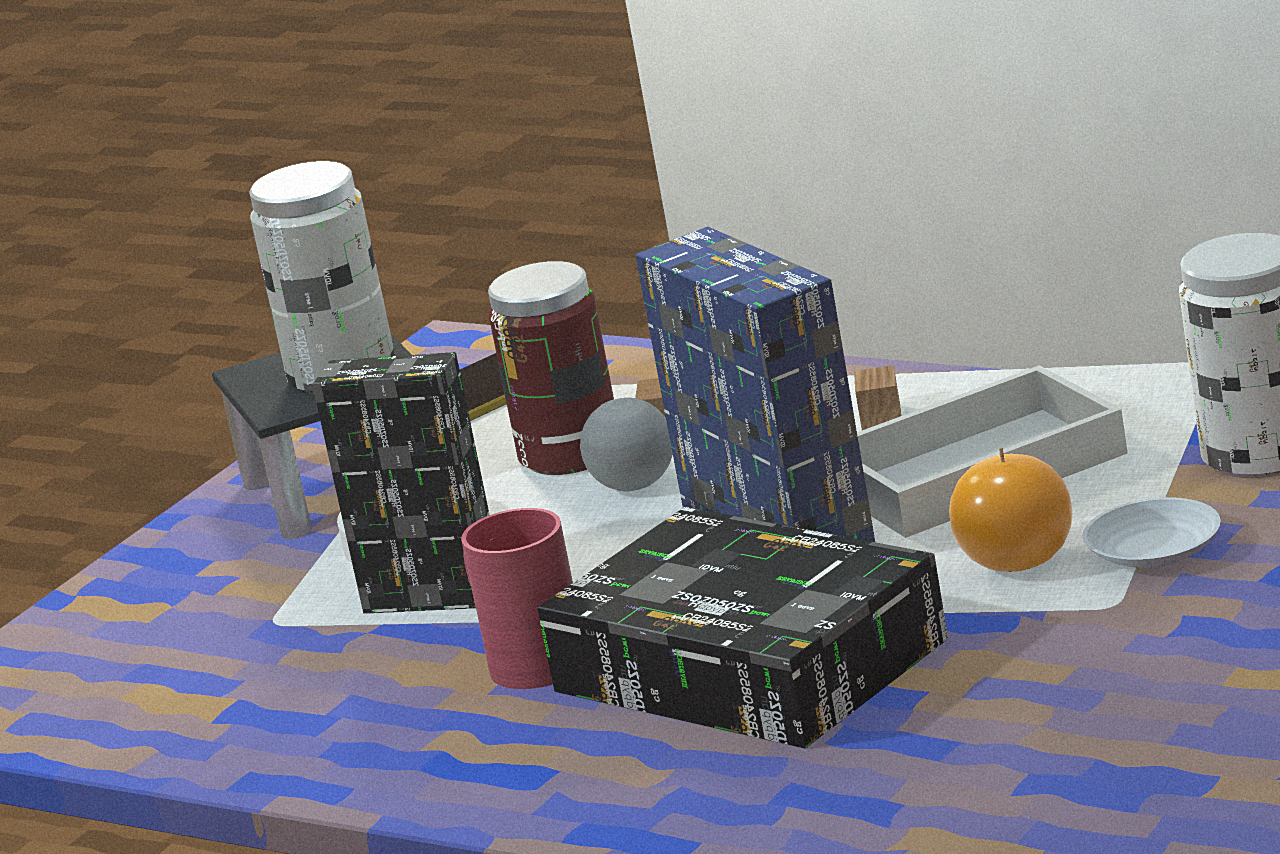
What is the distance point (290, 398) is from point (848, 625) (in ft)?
1.904

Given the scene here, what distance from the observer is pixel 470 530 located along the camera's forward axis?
110.64 inches

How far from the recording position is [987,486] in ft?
9.206

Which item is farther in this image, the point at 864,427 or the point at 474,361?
the point at 474,361

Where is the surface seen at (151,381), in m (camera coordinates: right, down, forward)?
(-0.619, -0.058, 5.444)

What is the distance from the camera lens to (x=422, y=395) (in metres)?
2.870

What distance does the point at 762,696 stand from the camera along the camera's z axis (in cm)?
266.9

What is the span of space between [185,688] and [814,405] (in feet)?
1.529

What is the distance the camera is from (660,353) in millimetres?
2949

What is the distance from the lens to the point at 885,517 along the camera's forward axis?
9.632 ft

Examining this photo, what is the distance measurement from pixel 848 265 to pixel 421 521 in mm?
820

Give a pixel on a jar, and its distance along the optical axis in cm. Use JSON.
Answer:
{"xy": [549, 361], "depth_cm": 307.0}

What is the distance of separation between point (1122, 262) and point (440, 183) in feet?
8.349

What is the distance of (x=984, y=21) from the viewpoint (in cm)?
345.7

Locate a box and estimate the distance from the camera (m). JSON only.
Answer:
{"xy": [403, 477], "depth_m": 2.901}

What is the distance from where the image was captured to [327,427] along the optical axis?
289.8 centimetres

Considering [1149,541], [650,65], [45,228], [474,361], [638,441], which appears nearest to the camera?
[1149,541]

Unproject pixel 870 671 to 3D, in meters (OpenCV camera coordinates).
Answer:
(0.145, 0.154, 2.706)
